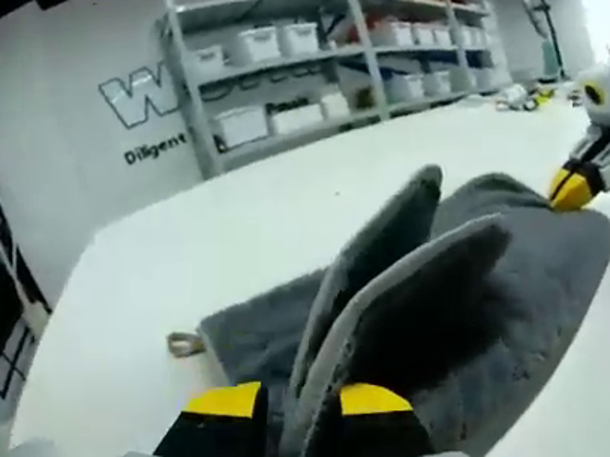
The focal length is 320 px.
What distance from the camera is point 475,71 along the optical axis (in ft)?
11.01

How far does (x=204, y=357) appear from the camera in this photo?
0.22 metres

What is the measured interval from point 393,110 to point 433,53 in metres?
1.57

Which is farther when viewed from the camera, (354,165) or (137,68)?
(137,68)

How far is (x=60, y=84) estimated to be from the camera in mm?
1745

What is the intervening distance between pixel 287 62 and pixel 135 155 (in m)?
1.39

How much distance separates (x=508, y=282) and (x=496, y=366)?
6.8cm

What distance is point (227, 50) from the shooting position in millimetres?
2079

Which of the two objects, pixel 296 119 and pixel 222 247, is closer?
pixel 222 247

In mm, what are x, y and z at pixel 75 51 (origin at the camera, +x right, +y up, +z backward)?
(-1815, 1460, -1755)

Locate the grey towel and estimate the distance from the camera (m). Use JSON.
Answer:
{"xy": [465, 318], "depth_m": 0.166}

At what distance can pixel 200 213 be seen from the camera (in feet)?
2.10

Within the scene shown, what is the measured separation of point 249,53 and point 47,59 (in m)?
1.68

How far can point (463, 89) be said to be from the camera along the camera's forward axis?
10.531ft

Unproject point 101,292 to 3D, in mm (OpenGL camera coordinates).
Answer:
(-298, -92, -389)

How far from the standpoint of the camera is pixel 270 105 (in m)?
2.70

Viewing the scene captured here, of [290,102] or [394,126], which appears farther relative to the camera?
[290,102]

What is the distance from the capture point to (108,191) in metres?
2.19
